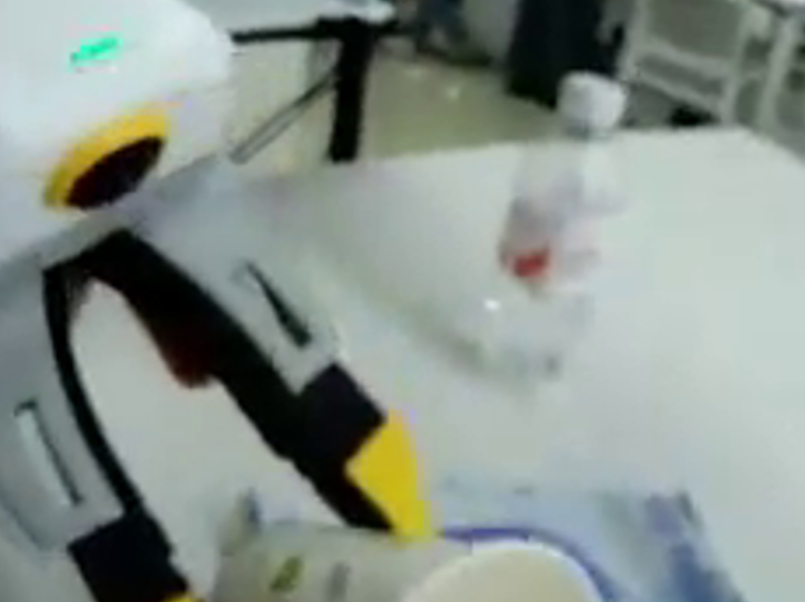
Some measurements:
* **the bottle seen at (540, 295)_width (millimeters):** 53
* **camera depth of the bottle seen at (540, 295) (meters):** 0.395
